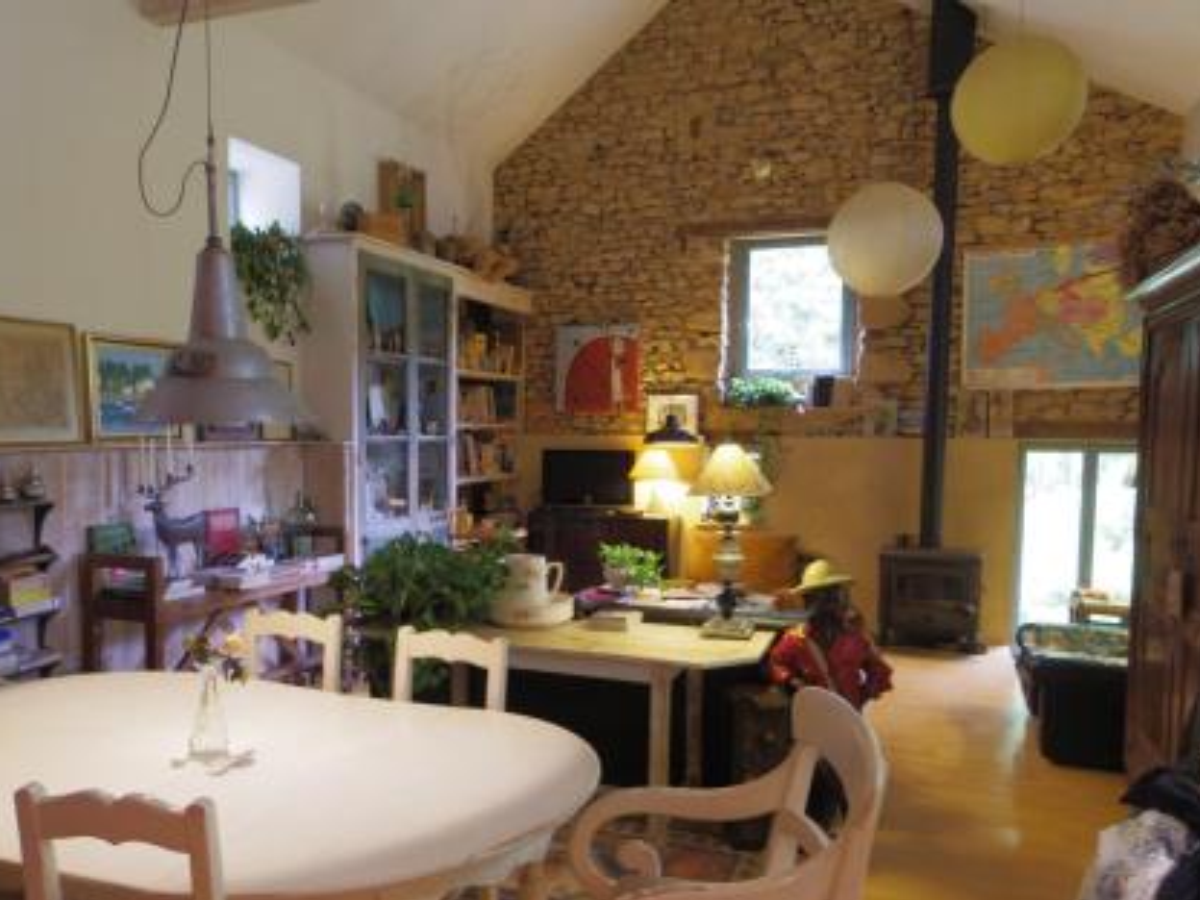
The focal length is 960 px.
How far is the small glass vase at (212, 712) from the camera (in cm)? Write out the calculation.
Opposite edges: (203, 664), (211, 762)
Physical size ≈ 20.9 cm
Size in pixels = sqrt((211 - 203)^2 + (762 - 664)^2) = 98 px
Distance = focal length * physical size / size in pixels = 960 * 20.9 / 98 = 204.7 cm
